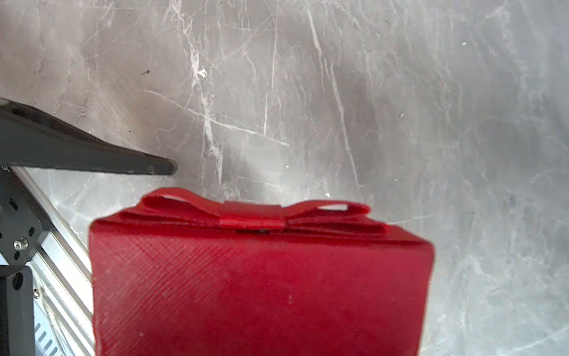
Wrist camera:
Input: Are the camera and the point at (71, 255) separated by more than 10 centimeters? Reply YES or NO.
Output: YES
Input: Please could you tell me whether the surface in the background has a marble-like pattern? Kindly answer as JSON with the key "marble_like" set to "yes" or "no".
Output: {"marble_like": "yes"}
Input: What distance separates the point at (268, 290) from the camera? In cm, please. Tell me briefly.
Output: Estimated at 7.1 centimeters.
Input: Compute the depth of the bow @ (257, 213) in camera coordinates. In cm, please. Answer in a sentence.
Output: It's 7.6 centimeters away.
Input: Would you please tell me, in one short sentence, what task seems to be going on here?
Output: A gripper seems to be approaching a red item, perhaps to pick it up, though the exact task isn't clear.
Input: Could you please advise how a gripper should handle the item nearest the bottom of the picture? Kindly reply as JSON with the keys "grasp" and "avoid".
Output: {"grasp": "hold the main body gently by its opposite sides", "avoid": "pulling on or crushing the decoration along its top edge"}
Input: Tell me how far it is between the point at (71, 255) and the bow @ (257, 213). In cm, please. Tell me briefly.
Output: 30.7 centimeters or so.
